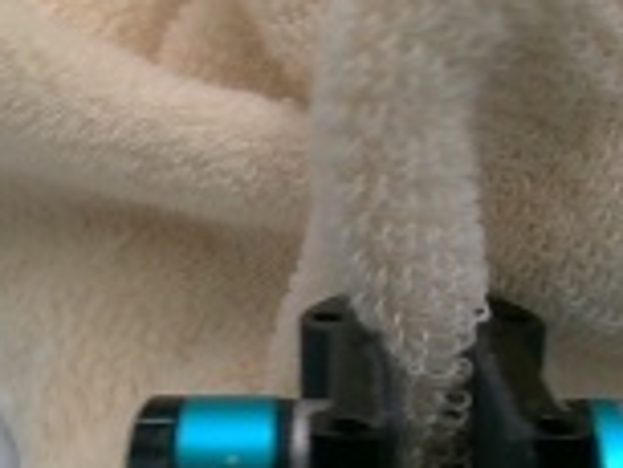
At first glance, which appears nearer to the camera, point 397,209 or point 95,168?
point 397,209

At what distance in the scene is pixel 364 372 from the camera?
8.9 centimetres

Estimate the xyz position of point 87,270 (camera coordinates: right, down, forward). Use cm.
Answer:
(-4.2, 0.7, 16.8)

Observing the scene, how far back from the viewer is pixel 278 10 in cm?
15.7

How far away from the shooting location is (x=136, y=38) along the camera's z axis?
0.638 ft

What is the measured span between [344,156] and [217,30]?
0.326ft

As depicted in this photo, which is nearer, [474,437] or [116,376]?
[474,437]

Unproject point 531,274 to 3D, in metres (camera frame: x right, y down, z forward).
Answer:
(0.029, 0.006, 0.117)

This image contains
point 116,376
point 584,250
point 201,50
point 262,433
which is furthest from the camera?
point 201,50

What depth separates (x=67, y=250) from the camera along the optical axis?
171mm

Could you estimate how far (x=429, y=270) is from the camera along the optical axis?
0.10 m

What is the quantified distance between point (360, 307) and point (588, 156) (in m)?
0.03

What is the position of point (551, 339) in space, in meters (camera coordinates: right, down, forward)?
(0.035, 0.015, 0.126)

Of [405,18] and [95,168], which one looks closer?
[405,18]

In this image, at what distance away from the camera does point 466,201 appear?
0.323 ft

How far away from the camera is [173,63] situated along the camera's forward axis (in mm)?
189

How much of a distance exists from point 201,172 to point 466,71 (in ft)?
0.21

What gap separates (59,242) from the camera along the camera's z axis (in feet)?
0.56

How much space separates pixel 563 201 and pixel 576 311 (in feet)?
0.06

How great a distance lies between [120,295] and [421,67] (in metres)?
0.09

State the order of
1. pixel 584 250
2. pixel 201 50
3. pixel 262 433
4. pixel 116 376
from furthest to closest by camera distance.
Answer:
pixel 201 50 → pixel 116 376 → pixel 584 250 → pixel 262 433

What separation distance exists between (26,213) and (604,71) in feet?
0.38

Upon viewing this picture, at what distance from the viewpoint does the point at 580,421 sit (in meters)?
0.08
